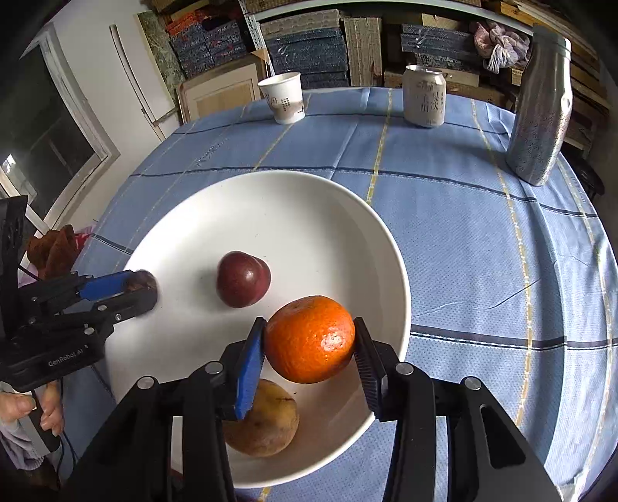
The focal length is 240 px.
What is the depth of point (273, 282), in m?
0.181
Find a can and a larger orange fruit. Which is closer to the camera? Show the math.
Can: pixel (423, 84), depth: about 22.1 cm
Larger orange fruit: pixel (309, 333), depth: about 9.3 cm
Compare the depths: 9.3 < 22.1
Closer: larger orange fruit
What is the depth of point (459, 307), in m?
0.146
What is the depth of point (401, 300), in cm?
12.6
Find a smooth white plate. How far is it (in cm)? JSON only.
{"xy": [320, 241], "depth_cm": 18.9}
